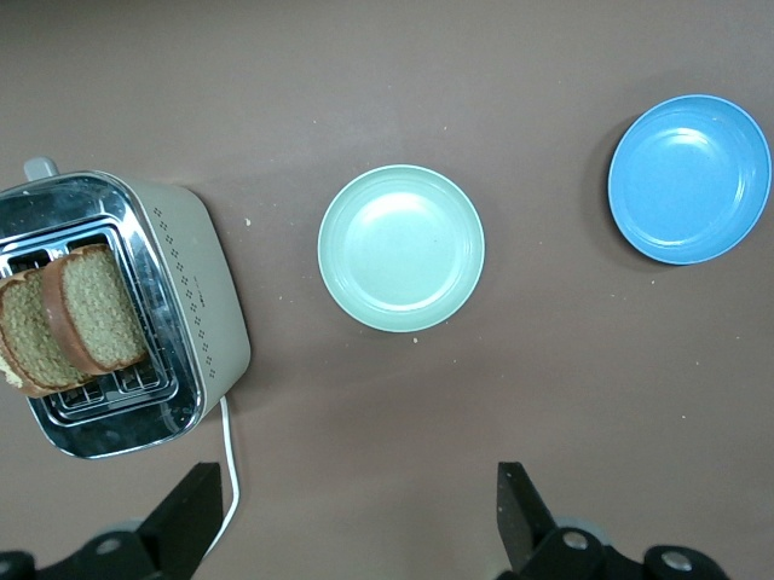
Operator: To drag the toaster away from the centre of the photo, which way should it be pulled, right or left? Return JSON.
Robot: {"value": "left"}
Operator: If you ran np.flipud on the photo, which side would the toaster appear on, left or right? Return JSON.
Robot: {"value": "left"}
